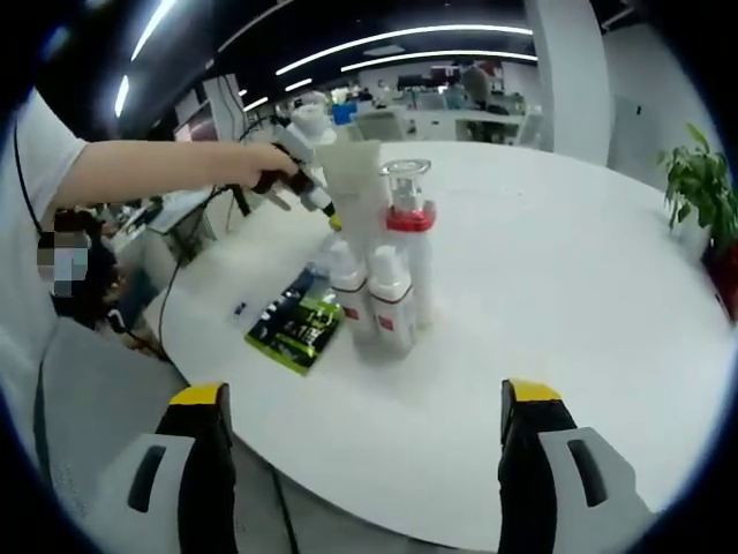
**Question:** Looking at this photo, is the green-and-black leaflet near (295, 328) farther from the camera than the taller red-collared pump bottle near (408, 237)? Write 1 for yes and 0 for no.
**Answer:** 1

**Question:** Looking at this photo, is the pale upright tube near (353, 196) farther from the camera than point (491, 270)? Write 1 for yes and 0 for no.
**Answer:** 0

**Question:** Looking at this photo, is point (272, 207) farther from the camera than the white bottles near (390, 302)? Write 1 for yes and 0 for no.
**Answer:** 1

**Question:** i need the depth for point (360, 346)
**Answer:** 255 mm

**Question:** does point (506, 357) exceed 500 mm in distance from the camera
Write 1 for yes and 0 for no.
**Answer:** 0

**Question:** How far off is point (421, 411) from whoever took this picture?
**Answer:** 188 mm

